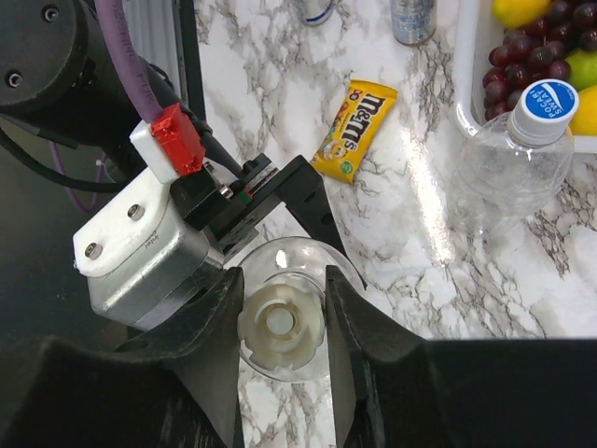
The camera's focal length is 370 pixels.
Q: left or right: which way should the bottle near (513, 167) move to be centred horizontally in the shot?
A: left
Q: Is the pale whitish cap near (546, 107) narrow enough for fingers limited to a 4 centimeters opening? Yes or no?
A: Yes
